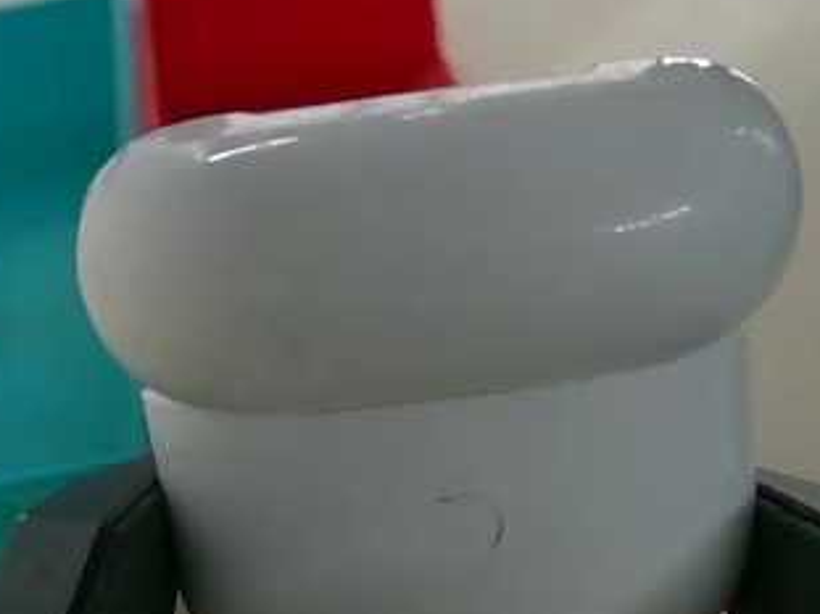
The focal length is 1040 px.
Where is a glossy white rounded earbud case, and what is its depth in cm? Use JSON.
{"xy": [425, 328], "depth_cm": 7.5}
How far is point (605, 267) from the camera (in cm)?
7.4
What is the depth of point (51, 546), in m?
0.076
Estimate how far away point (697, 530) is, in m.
0.085
